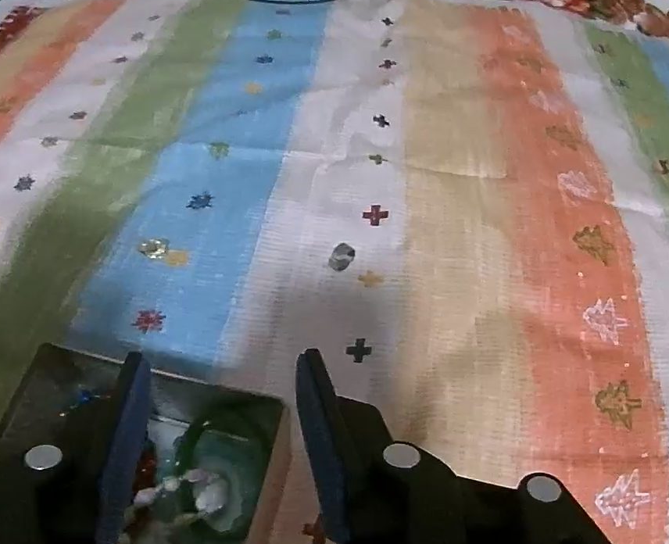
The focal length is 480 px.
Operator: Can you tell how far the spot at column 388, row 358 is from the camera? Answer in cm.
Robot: about 29.7 cm
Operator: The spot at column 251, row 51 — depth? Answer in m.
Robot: about 0.520 m
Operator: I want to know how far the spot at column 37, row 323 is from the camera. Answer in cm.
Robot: about 29.4 cm
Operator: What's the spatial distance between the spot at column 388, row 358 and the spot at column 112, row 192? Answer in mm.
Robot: about 269 mm
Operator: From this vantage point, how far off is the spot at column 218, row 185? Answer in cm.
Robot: about 38.8 cm
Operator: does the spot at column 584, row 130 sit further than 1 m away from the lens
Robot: no
